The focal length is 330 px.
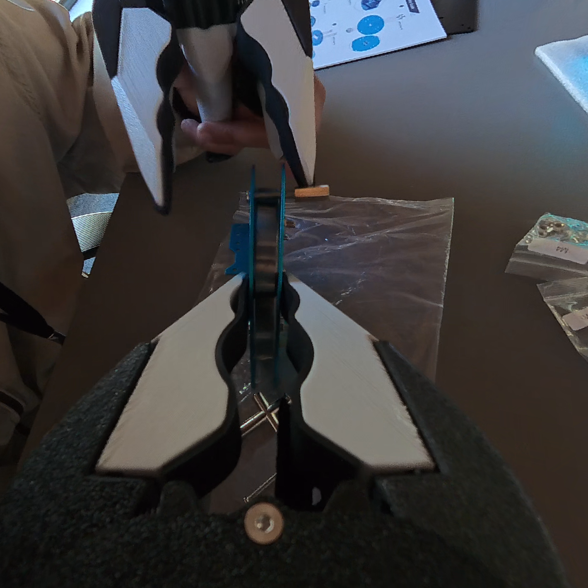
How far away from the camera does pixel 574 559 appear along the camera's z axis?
0.150 m

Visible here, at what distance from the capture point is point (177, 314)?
255 mm

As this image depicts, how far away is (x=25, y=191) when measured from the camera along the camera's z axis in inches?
11.27

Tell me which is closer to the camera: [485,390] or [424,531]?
[424,531]

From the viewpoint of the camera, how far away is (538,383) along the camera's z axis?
19.2 cm

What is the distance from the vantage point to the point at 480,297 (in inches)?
8.86

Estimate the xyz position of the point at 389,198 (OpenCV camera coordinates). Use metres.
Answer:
(0.075, -0.076, 0.286)

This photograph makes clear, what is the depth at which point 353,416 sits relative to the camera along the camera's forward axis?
73 millimetres

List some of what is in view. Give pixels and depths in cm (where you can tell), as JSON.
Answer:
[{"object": "clear plastic bag", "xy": [365, 256]}, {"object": "assembly", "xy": [267, 239], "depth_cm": 13.8}, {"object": "small tan block", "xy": [311, 192], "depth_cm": 16.4}, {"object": "instruction booklet", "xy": [365, 7], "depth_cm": 47.9}]

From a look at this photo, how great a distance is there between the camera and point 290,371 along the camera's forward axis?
21.0cm

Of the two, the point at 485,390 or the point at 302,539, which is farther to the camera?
the point at 485,390

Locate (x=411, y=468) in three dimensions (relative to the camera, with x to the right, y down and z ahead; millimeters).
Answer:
(22, 34, 64)

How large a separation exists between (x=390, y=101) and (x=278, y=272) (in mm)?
314

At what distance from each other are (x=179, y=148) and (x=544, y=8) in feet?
1.386

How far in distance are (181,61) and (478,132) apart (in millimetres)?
257

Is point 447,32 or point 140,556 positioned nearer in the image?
point 140,556

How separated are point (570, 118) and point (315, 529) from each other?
14.90 inches

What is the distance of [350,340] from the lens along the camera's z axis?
96mm
